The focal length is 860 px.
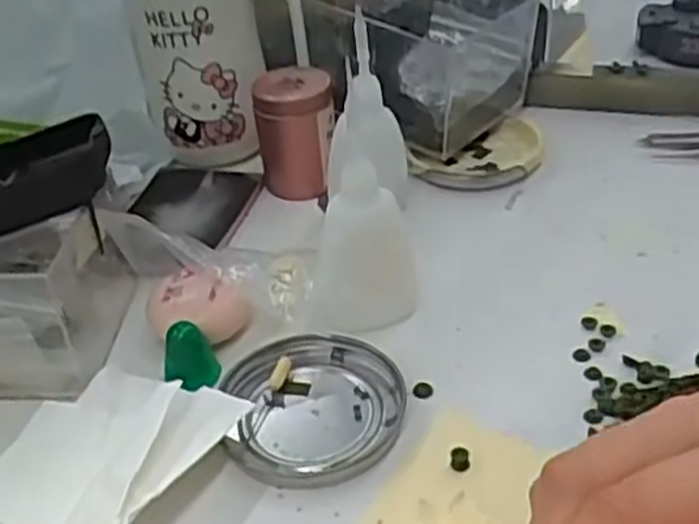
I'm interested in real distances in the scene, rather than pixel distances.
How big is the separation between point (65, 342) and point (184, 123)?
0.194 m

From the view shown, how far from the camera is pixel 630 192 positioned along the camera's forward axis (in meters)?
0.488

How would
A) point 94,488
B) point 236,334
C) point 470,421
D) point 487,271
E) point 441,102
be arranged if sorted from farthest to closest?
point 441,102 → point 487,271 → point 236,334 → point 470,421 → point 94,488

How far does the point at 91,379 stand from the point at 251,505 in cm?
10.3

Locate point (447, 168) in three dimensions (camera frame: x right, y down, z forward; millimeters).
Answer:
(57, -54, 502)

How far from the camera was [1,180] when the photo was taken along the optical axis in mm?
399

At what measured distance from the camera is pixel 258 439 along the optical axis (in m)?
0.355

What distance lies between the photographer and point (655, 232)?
448mm

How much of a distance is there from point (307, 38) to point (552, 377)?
251 mm

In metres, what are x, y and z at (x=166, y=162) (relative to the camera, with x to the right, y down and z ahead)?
(-0.115, -0.063, 0.540)

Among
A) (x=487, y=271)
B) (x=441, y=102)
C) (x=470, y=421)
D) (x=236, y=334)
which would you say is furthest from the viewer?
(x=441, y=102)

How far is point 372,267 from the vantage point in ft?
1.283

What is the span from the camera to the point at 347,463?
0.341m

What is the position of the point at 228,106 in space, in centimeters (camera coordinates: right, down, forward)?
(-7.2, -9.3, 51.3)

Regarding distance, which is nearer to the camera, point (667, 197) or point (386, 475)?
point (386, 475)

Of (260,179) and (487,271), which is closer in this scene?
(487,271)

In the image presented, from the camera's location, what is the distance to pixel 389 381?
371 millimetres

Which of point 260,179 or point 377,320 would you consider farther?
point 260,179

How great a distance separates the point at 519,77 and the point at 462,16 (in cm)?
5.3

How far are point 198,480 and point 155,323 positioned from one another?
0.093 meters

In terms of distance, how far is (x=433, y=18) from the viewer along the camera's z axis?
1.820ft

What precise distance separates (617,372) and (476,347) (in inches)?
2.39

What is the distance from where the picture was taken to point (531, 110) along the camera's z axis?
1.822 feet
